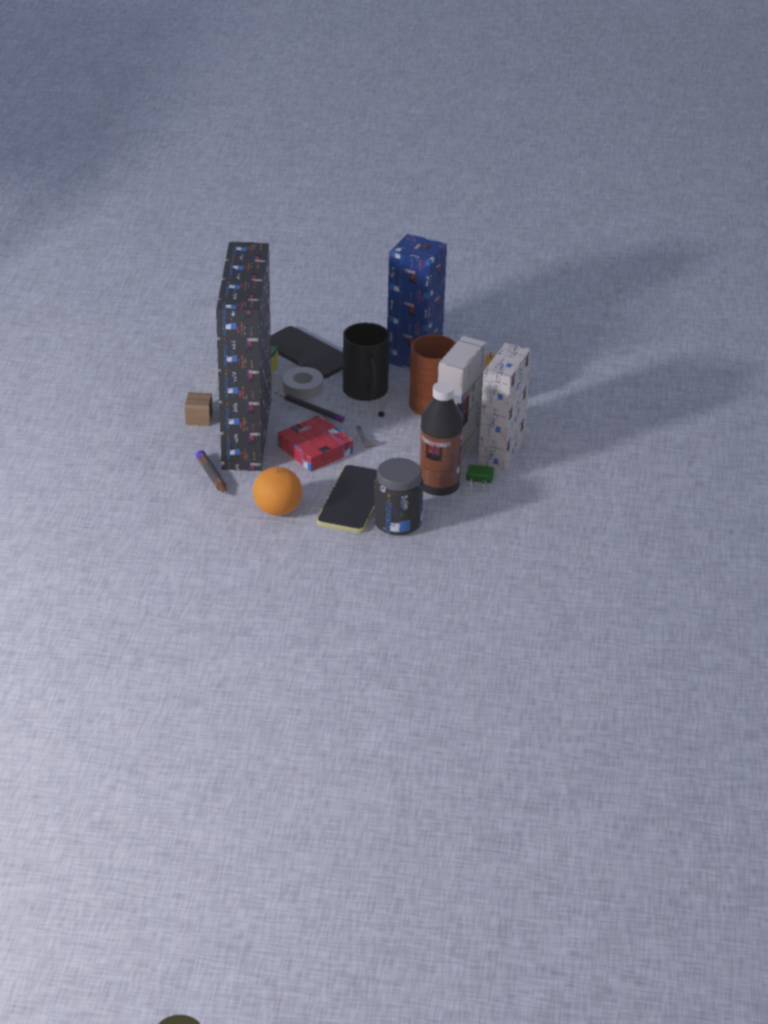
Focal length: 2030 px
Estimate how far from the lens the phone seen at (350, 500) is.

297 cm

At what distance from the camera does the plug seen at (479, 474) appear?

302 cm

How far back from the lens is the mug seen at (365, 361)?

315 cm

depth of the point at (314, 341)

331 cm

